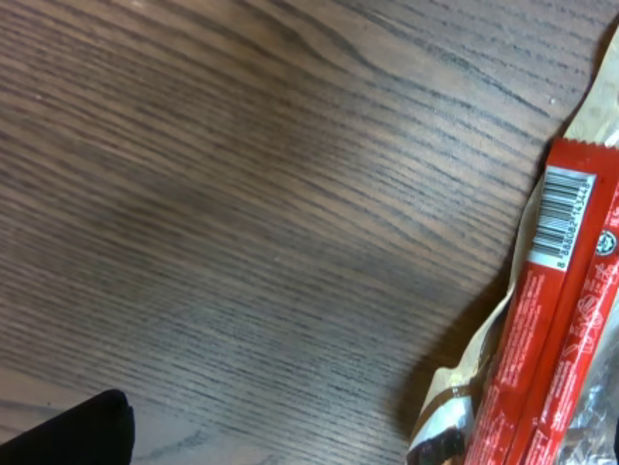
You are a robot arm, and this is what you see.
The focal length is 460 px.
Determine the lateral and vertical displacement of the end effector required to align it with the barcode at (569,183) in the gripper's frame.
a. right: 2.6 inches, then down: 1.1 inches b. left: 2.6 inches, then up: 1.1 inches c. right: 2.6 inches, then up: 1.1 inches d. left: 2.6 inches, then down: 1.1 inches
c.
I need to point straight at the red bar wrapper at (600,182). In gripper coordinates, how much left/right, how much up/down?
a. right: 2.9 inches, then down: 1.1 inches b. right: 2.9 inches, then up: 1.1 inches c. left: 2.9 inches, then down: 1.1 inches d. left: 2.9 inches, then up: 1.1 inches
b.
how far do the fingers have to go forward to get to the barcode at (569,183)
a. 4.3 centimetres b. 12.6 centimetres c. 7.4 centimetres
c.
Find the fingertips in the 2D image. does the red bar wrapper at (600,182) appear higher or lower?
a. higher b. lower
a.
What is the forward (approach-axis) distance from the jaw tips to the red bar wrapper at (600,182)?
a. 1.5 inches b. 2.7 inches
b.
